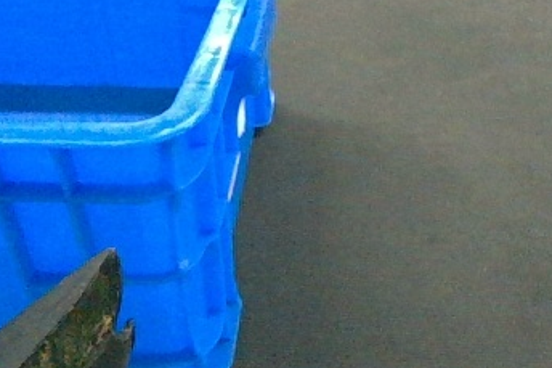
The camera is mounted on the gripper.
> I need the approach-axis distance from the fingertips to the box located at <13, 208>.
Roughly 12.0 cm.
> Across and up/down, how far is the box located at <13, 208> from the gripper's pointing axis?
It's 13.2 cm left and 8.2 cm down.
